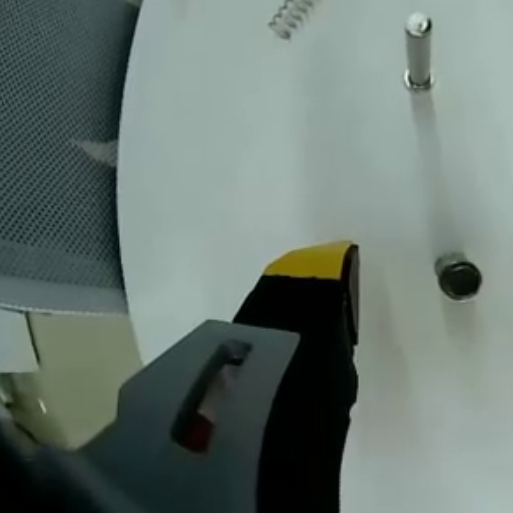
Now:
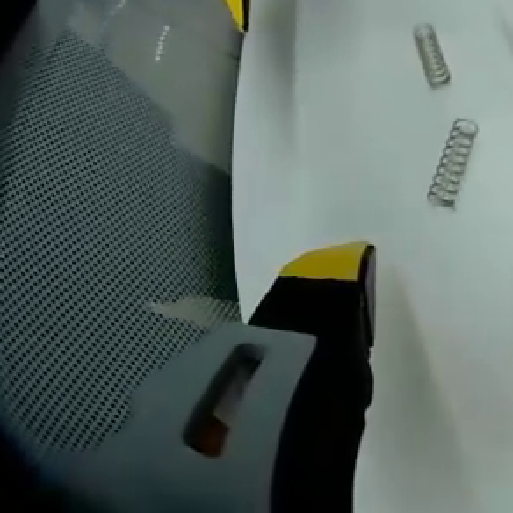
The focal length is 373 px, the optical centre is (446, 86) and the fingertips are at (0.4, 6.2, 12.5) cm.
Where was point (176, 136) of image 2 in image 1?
out of view
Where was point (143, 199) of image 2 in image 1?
[76, 43]
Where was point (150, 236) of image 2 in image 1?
[78, 77]
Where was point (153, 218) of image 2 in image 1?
[81, 61]
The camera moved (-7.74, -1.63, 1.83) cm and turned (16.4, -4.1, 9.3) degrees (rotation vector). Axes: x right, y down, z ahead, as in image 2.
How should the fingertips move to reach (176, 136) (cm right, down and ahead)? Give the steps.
Same point in image 1: out of view, so can't triangulate
Depth by eye: about 22.0 cm
Right of the camera: about -19.8 cm
Down from the camera: about 3.7 cm
From the fingertips = (right, down, depth) - fingertips = (-19.8, 3.7, 22.0) - (0.4, 6.2, 12.5) = (-20.2, -2.5, 9.5) cm
Between the fingers? no
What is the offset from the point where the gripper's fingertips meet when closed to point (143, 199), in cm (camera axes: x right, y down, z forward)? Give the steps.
Same point in image 1: (76, 43)
Lens distortion: too large to triangulate
Depth by eye: about 16.8 cm
Right of the camera: about -19.0 cm
Down from the camera: about 7.1 cm
From the fingertips = (right, down, depth) - fingertips = (-19.0, 7.1, 16.8) - (0.4, 6.2, 12.5) = (-19.4, 0.9, 4.3) cm
Between the fingers? no
